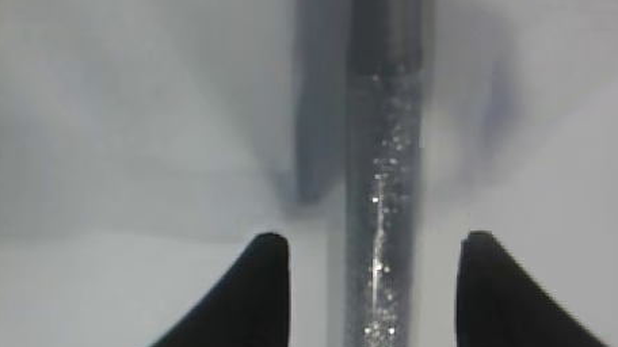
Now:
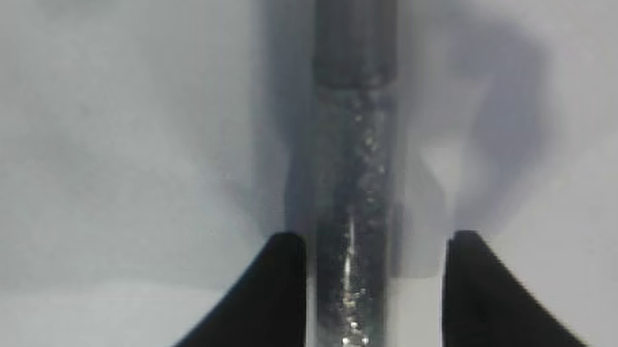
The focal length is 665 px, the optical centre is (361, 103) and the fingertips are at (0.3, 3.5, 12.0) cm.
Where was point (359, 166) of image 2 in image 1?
[386, 145]
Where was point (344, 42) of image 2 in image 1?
[374, 37]
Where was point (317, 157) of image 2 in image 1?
[351, 132]
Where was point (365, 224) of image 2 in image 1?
[390, 199]
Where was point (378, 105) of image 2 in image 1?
[404, 90]
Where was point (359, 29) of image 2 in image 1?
[388, 25]
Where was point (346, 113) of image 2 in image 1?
[375, 97]
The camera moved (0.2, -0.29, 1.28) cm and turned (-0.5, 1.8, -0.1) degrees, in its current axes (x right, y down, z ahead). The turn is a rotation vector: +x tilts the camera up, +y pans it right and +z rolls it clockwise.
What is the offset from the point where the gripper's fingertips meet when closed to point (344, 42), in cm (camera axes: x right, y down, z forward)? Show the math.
Match in image 1: (374, 37)
Lens distortion: small
Without the rotation = (374, 37) rotated by (0.5, -1.8, 0.1) degrees = (353, 31)
Disparity in y = 31 - 42 = -11 px
Pixels from centre = 31 - 103 = -72 px
Depth = (focal length * move down - pixels from centre * move ahead) / disparity = (665 * (-0.29) - (-72) * 1.28) / (-11) = (-192.85 - (-92.16)) / (-11) = -100.69 / (-11) = 9.2 cm
Right of the camera = (x - centre x) * depth / focal length = (344 - 361) * 9.2 / 665 = -0.2 cm
Down from the camera = (y - centre y) * depth / focal length = (42 - 103) * 9.2 / 665 = -0.8 cm
From the fingertips = (right, down, depth) - fingertips = (-0.2, -0.8, 9.2) - (0.3, 3.5, 12.0) = (-0.5, -4.3, -2.8) cm
If I closed now, would that point be between the fingertips? no
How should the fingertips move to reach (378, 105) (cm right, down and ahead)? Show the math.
Match in image 1: (404, 90)
Lens distortion: small, but the point shifts too little to triangulate reliably
Estimated depth ≈ 10.5 cm
Right of the camera = (x - centre x) * depth / focal length = (378 - 361) * 10.5 / 665 = 0.3 cm
Down from the camera = (y - centre y) * depth / focal length = (105 - 103) * 10.5 / 665 = 0.0 cm
From the fingertips = (right, down, depth) - fingertips = (0.3, 0.0, 10.5) - (0.3, 3.5, 12.0) = (0.0, -3.5, -1.5) cm
If I closed now, would that point be between the fingertips? no
